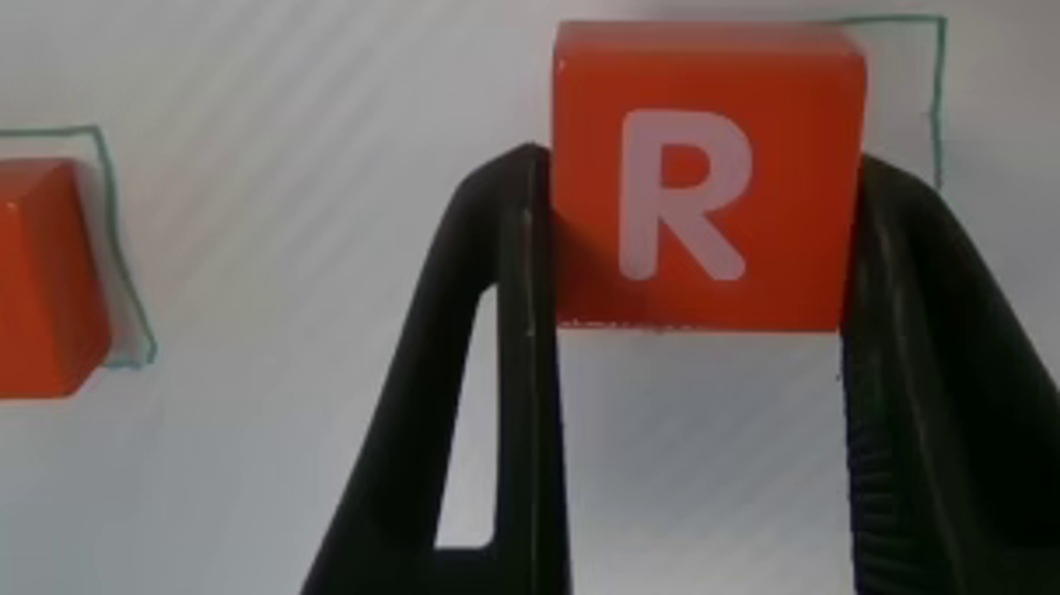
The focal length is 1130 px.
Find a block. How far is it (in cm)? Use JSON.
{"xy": [701, 110], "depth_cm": 10.9}
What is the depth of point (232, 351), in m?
0.162
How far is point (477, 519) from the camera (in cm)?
17.3
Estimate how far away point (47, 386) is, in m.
0.149
